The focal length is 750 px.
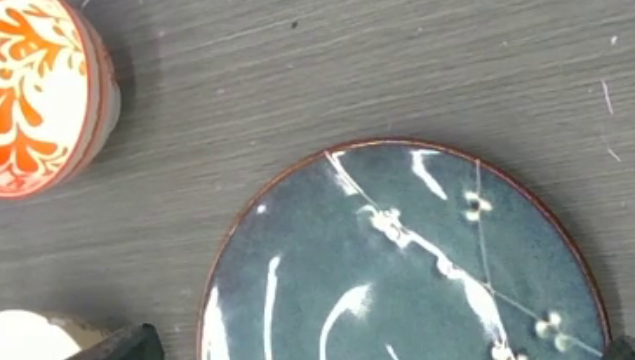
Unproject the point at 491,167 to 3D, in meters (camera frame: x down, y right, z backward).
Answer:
(-0.005, 0.077, -0.326)

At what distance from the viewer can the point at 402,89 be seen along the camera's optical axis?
0.377 metres

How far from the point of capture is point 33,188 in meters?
0.411

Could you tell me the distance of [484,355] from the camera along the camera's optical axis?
1.134ft

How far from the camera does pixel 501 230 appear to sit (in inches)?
13.13

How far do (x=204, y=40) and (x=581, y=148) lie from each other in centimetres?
21.6

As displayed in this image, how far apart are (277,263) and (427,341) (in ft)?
0.286

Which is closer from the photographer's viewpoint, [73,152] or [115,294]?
[73,152]

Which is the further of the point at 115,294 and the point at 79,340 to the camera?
the point at 115,294

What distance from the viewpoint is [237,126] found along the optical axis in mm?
422

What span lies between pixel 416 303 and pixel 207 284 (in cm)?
11.0

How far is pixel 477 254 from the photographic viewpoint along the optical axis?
13.63 inches

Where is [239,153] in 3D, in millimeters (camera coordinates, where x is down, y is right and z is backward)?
(-13, -41, -421)

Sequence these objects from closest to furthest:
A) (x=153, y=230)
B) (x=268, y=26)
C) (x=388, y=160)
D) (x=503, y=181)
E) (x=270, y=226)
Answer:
1. (x=503, y=181)
2. (x=388, y=160)
3. (x=270, y=226)
4. (x=268, y=26)
5. (x=153, y=230)

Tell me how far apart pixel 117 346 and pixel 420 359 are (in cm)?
24.9

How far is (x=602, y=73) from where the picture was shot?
1.090 ft

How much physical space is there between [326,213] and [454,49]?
0.101 meters

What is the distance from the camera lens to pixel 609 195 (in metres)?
0.328

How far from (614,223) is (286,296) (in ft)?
0.552

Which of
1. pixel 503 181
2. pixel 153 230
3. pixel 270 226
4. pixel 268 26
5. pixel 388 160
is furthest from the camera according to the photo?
pixel 153 230

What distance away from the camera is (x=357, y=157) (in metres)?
0.361

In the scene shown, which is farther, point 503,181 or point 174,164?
point 174,164

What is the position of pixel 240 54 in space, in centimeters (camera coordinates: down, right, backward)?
(-6.7, -4.0, -42.3)
